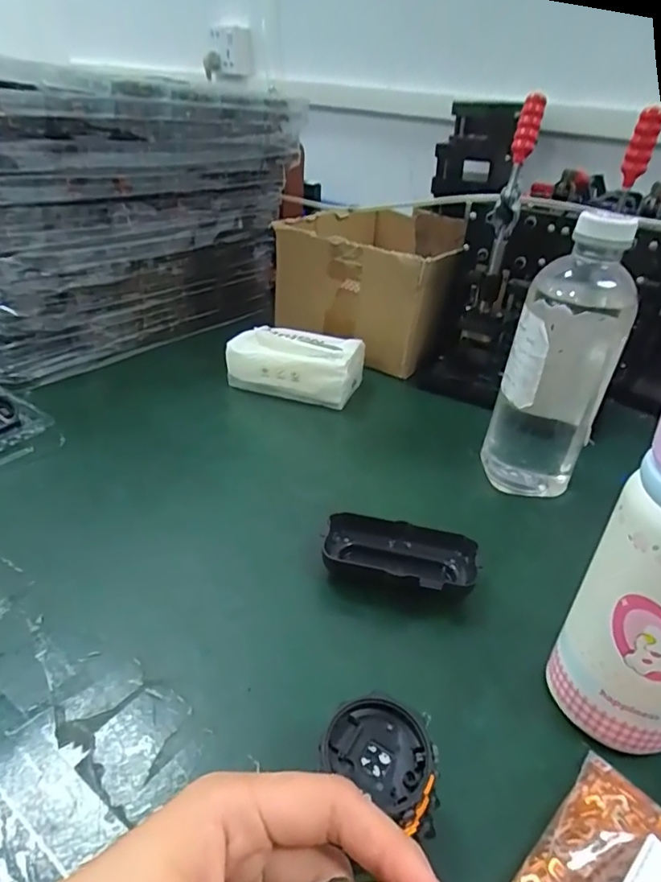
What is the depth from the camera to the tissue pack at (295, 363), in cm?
62.1
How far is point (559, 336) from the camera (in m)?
0.413
